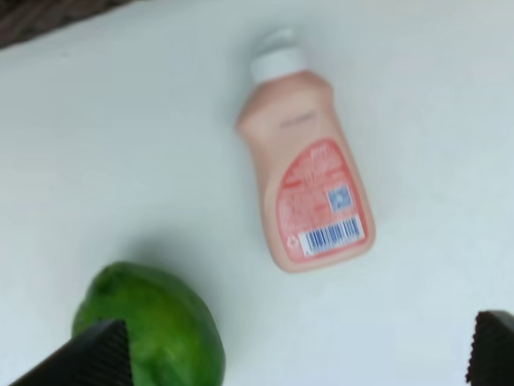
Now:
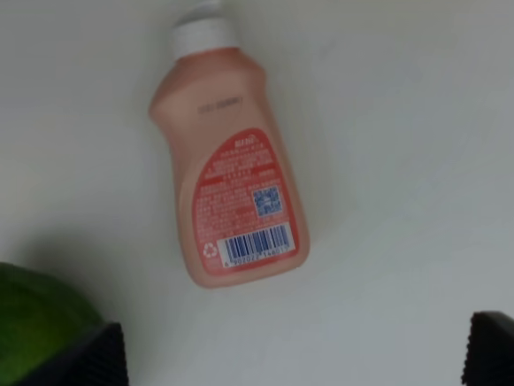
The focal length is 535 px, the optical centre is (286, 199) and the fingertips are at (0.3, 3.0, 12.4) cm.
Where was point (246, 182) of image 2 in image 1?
[321, 183]
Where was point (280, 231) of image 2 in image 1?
[352, 223]
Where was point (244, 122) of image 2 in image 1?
[317, 133]
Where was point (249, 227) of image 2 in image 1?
[325, 221]
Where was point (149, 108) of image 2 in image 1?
[235, 125]
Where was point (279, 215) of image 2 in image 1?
[349, 209]
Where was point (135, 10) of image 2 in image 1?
[217, 40]
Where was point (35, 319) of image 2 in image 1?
[158, 304]
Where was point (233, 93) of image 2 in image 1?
[306, 109]
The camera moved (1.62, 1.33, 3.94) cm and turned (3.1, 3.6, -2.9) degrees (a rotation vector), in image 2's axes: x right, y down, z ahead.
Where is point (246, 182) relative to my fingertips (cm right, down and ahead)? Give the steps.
Match in image 1: (321, 183)
Lens distortion: small
Corrected for the turn = (321, 183) rotated by (-3.1, -3.6, 2.9) degrees = (287, 213)
Parallax in x = 287 - 246 = 41 px
Pixels from centre = 287 - 286 = 1 px
Depth = (focal length * move right - pixels from centre * move ahead) / parallax = (535 * 1.62 - 1 * 3.94) / 41 = (866.7 - 3.94) / 41 = 862.76 / 41 = 21.0 cm
Right of the camera = (x - centre x) * depth / focal length = (246 - 286) * 21.0 / 535 = -1.6 cm
Down from the camera = (y - centre y) * depth / focal length = (182 - 199) * 21.0 / 535 = -0.7 cm
Offset = (right, down, depth) - fingertips = (-1.6, -0.7, 21.0) - (0.3, 3.0, 12.4) = (-1.9, -3.7, 8.6) cm
Between the fingers? no
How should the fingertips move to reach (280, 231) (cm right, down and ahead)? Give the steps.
Match in image 1: (352, 223)
Lens distortion: small
Corrected for the turn = (352, 223) rotated by (-3.1, -3.6, 2.9) degrees = (316, 254)
Parallax in x = 316 - 280 = 36 px
Pixels from centre = 316 - 286 = 30 px
Depth = (focal length * move right - pixels from centre * move ahead) / parallax = (535 * 1.62 - 30 * 3.94) / 36 = (866.7 - 118.2) / 36 = 748.5 / 36 = 20.8 cm
Right of the camera = (x - centre x) * depth / focal length = (280 - 286) * 20.8 / 535 = -0.2 cm
Down from the camera = (y - centre y) * depth / focal length = (231 - 199) * 20.8 / 535 = 1.2 cm
Offset = (right, down, depth) - fingertips = (-0.2, 1.2, 20.8) - (0.3, 3.0, 12.4) = (-0.5, -1.8, 8.4) cm
Between the fingers? no
